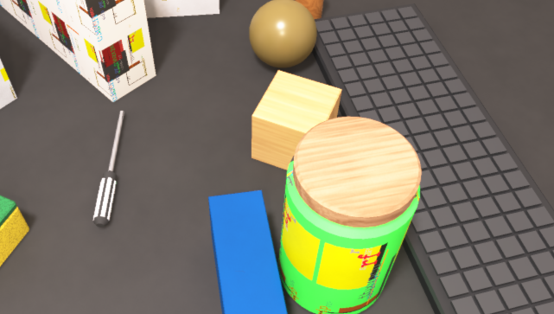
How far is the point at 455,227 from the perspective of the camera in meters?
0.47

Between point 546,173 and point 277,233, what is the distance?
24.9 centimetres

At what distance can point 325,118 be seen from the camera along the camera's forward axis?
485mm

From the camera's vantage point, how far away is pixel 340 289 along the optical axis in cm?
39.9

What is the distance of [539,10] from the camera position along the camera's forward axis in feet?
2.23

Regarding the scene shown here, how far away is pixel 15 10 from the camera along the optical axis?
0.62 metres

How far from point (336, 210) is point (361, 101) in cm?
23.9

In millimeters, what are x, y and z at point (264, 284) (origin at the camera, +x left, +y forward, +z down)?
(9, 390, 84)

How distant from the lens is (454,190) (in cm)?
49.7

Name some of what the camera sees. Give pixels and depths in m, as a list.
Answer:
- keyboard (471, 205): 0.488 m
- block (289, 116): 0.485 m

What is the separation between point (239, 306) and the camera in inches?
14.95

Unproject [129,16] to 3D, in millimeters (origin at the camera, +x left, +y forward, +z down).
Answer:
(130, 516, -123)

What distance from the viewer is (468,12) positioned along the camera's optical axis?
0.67 m

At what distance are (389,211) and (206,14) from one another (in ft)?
1.29
